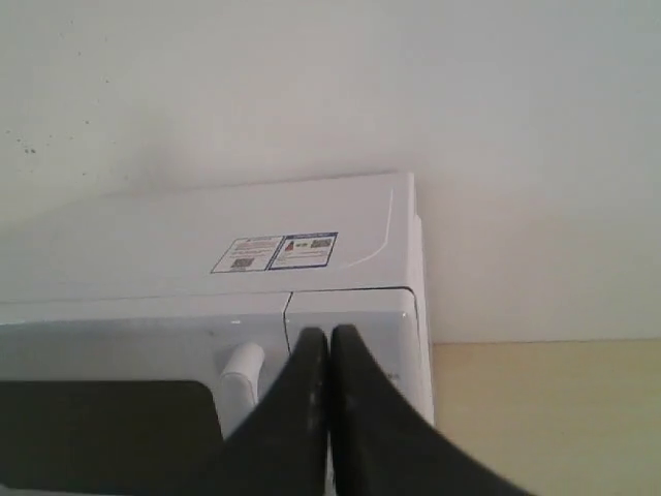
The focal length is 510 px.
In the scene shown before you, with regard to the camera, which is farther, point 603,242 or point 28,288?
point 603,242

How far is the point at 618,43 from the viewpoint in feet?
1.630

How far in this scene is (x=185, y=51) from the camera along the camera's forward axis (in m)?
0.567

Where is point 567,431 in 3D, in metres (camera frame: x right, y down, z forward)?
(0.248, 0.213, 0.533)

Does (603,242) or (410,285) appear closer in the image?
(410,285)

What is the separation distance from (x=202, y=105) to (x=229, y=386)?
38.5 centimetres

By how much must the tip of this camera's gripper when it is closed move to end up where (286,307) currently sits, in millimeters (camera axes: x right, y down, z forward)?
(-26, 20, 201)

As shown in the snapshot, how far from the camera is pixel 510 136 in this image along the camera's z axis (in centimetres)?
55.0

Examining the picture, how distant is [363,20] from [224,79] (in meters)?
0.167

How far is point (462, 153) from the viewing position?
566 millimetres

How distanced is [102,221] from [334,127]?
10.47 inches

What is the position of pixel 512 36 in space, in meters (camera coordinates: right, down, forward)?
(0.182, -0.187, 0.508)

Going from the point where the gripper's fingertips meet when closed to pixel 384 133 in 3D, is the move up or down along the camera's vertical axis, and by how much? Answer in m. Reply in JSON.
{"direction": "up", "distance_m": 0.135}

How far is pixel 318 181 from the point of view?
57.7 cm

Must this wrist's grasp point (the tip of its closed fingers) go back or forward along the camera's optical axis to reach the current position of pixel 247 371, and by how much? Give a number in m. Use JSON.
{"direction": "forward", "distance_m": 0.179}

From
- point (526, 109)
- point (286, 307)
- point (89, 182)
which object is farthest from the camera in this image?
point (89, 182)

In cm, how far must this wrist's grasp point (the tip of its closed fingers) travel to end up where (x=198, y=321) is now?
22.1

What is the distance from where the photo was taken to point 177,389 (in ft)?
1.129

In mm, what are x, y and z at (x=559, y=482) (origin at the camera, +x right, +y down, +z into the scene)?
(214, 238, 477)

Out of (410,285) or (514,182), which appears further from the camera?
(514,182)

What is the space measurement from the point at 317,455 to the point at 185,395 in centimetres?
30.3

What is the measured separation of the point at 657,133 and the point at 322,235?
37.1 cm

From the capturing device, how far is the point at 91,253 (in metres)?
0.442

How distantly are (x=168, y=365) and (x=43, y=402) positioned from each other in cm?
10.7

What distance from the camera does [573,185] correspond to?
0.563 metres

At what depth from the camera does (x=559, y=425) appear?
542 mm

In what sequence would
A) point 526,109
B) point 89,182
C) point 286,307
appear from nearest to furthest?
point 286,307, point 526,109, point 89,182
